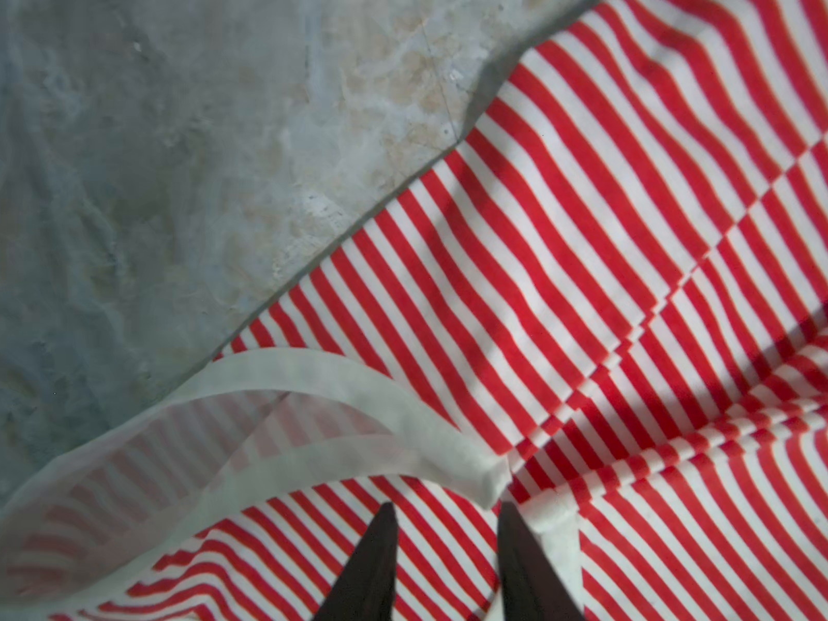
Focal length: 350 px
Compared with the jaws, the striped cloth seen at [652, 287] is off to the right.
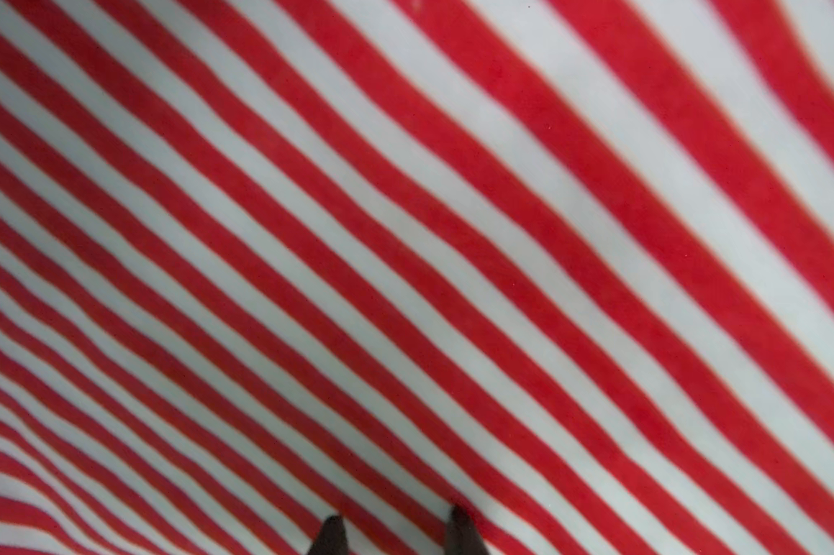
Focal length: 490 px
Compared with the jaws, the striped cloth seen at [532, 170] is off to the right.
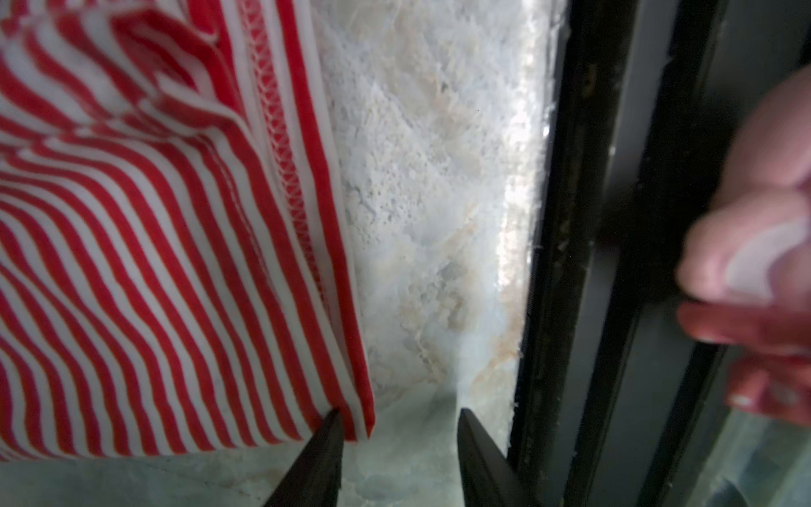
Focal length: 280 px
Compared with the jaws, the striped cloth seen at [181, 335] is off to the left.
